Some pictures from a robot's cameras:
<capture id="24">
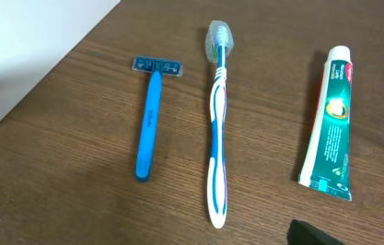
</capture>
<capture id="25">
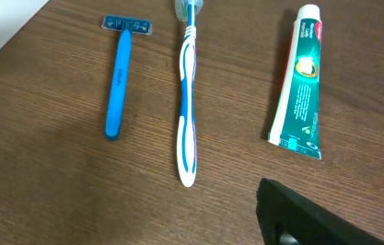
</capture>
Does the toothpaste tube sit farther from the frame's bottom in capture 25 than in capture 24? yes
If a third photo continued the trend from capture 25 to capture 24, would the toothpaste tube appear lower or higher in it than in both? lower
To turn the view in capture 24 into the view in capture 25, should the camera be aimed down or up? down
